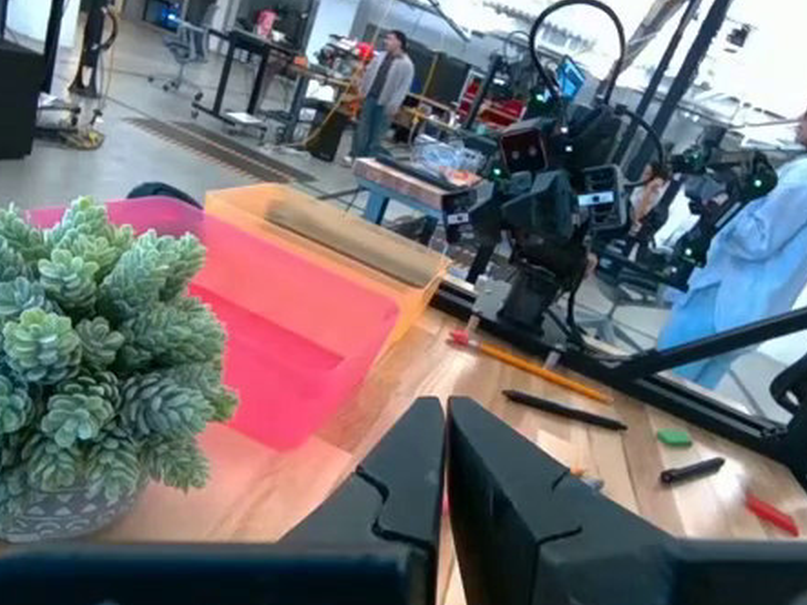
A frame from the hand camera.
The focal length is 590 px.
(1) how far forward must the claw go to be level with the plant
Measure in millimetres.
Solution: 80 millimetres.
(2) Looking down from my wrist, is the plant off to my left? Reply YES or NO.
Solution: YES.
